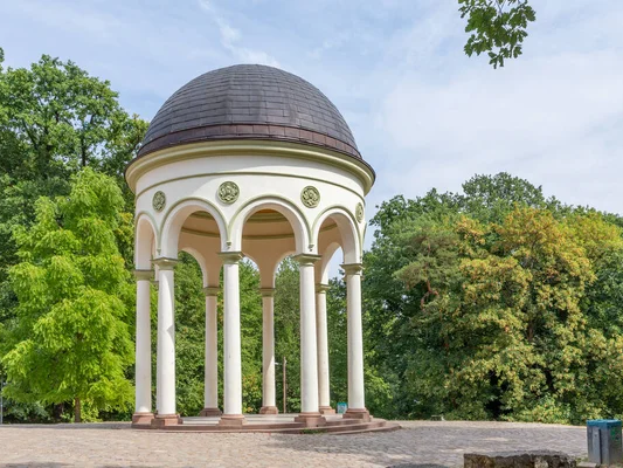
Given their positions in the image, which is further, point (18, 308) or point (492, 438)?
point (18, 308)

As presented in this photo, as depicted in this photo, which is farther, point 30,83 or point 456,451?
point 30,83

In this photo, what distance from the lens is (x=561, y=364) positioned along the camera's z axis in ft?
94.2

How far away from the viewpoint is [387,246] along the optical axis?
35.1 m

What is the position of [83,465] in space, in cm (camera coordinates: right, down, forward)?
(-352, 356, 1103)

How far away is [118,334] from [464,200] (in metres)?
25.1

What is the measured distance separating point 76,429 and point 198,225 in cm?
760

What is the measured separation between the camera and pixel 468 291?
29090 mm

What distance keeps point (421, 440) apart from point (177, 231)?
8.47 m

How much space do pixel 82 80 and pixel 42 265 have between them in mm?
11022

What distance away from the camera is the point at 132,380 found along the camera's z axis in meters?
34.0

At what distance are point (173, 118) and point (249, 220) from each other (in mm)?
5624

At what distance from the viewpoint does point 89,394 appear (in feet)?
85.7

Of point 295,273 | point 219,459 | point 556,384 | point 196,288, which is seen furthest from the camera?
point 295,273

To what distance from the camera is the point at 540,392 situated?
2880cm

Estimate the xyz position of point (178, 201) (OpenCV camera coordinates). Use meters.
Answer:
(-3.48, -0.84, 18.65)

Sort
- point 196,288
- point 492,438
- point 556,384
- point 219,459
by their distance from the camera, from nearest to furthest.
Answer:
point 219,459
point 492,438
point 556,384
point 196,288

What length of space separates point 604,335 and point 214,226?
17311 millimetres

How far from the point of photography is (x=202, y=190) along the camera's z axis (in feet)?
60.2

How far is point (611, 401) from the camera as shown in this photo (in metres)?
30.8

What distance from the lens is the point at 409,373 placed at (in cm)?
3126

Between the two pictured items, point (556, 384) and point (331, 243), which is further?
point (556, 384)

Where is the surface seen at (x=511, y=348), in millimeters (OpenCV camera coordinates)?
(7977, 4549, 28254)
